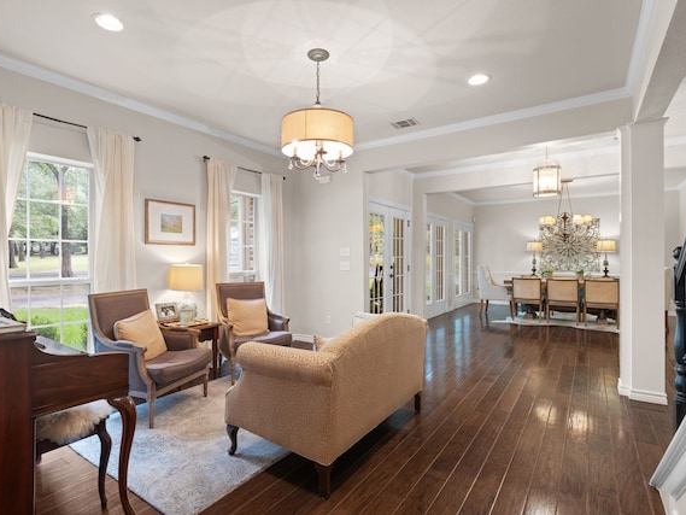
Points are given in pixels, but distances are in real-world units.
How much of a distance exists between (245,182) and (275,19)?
2.70 m

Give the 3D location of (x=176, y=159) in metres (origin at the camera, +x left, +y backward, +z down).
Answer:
(1.86, -4.14, -1.09)

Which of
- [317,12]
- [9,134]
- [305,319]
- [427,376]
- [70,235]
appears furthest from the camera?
[305,319]

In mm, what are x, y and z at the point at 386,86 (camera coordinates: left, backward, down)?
(-385, -3406, -1539)

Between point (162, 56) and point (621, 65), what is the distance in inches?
143

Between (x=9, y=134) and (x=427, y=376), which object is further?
(x=427, y=376)

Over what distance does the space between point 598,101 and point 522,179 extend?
2.45 m

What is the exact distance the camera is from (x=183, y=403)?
3235mm

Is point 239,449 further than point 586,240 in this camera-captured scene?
No

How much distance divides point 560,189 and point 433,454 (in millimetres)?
4526

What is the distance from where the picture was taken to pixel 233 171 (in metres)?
4.65

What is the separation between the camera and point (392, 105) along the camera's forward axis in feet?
12.6

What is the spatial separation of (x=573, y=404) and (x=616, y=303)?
404 cm

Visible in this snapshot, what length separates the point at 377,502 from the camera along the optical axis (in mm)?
1988

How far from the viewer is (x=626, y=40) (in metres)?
2.75

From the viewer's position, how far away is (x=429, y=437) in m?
2.71

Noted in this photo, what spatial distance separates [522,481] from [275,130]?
4.14 m

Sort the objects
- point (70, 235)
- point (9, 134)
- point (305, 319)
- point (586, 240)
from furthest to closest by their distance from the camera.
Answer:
point (586, 240) > point (305, 319) > point (70, 235) > point (9, 134)

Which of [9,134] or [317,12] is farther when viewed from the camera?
[9,134]

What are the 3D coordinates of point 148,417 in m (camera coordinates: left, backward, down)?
(1.50, -2.86, 1.24)

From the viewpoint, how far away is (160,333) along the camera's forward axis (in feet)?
11.0

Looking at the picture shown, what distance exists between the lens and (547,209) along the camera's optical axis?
996 cm

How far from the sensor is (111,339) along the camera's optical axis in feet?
10.1
